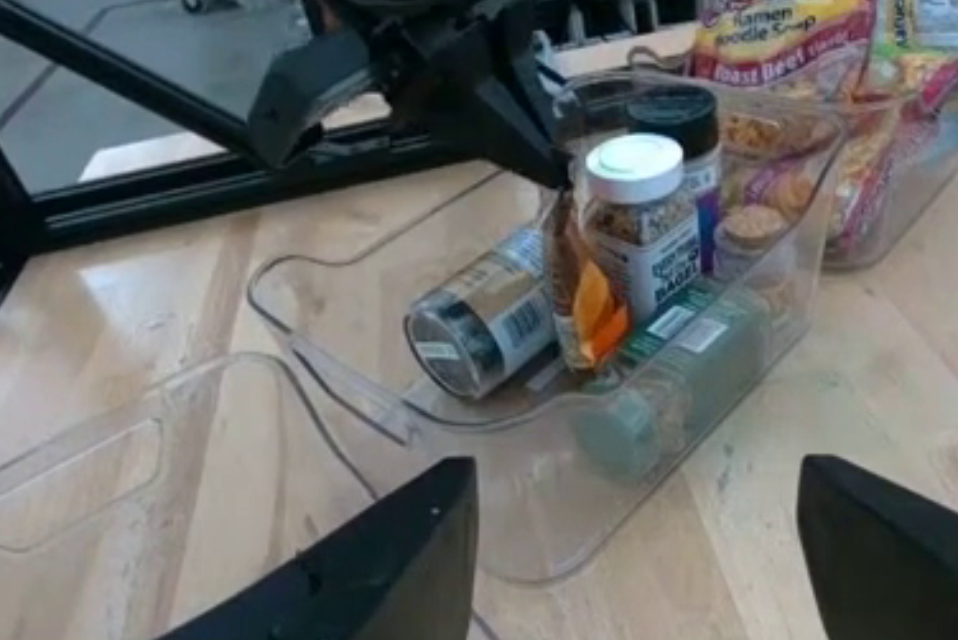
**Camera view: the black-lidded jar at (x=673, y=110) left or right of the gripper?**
Right.

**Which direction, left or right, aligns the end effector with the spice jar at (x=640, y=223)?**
Right.

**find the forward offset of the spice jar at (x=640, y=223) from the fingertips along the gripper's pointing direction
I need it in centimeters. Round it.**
Approximately 27 cm.

